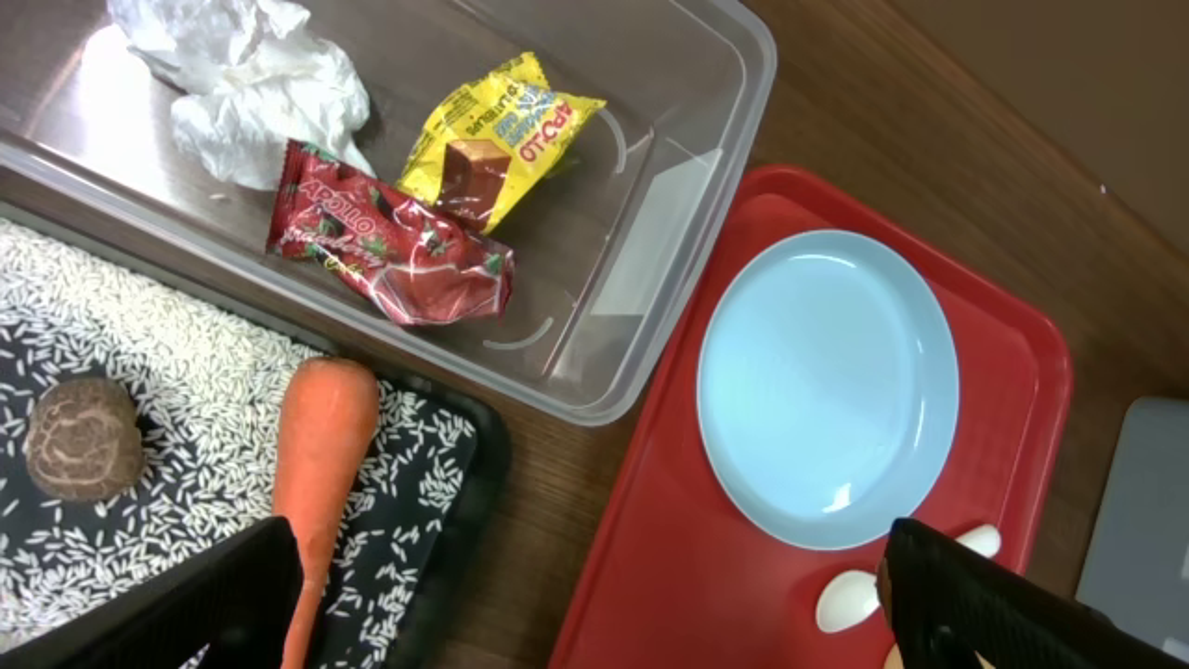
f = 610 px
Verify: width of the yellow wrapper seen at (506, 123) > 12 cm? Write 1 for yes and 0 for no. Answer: 0
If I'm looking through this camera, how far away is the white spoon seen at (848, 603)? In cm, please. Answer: From the viewpoint of this photo, the white spoon seen at (848, 603) is 35.7 cm away.
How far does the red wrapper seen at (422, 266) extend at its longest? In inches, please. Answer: The true length of the red wrapper seen at (422, 266), not its pixel size, is 4.1 in.
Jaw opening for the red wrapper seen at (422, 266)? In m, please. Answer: The red wrapper seen at (422, 266) measures 0.049 m across.
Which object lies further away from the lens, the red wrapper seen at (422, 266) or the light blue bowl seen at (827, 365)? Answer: Of the red wrapper seen at (422, 266) and the light blue bowl seen at (827, 365), the one with the larger depth is the light blue bowl.
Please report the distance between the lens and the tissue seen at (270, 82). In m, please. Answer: Seen from the camera, the tissue seen at (270, 82) lies at a depth of 0.247 m.
